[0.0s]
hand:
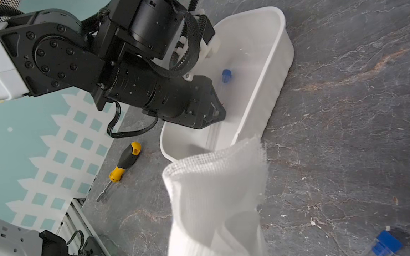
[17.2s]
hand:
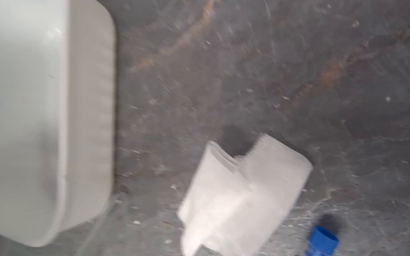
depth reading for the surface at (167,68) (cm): 23
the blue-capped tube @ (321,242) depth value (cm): 15
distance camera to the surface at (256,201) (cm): 18
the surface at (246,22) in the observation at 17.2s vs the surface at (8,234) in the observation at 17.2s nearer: surface at (246,22) in the observation at 17.2s
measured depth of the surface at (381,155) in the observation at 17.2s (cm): 15
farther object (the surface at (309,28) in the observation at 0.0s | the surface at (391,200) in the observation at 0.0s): surface at (309,28) in the observation at 0.0s
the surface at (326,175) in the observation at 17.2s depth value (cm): 16
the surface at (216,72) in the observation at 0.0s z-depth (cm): 46
